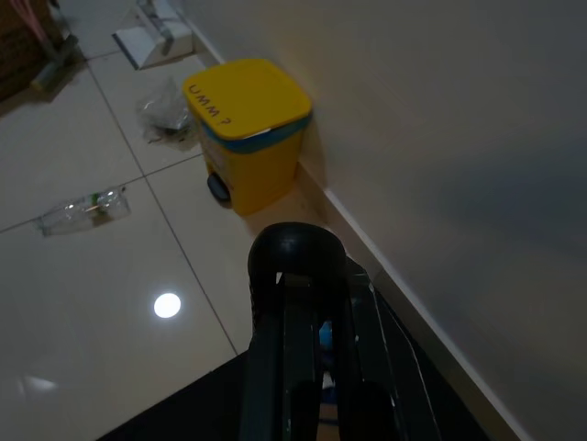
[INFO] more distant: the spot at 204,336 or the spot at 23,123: spot at 23,123
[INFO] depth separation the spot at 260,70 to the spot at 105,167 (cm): 14.7
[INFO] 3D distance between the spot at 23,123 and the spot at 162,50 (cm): 42.6
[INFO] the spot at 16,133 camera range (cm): 94.1
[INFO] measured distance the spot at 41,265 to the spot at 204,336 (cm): 39.7
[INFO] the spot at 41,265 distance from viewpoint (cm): 80.5
